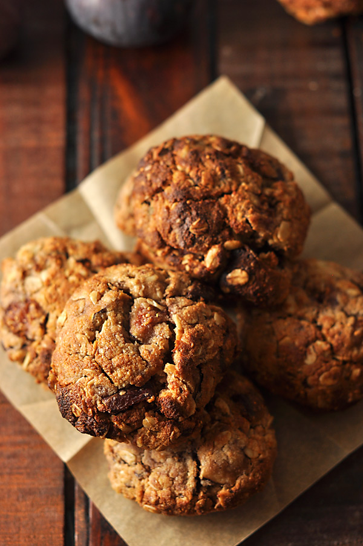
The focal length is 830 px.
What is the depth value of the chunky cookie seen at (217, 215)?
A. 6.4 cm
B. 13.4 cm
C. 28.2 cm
C.
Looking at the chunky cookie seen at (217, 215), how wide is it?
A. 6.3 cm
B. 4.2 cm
A.
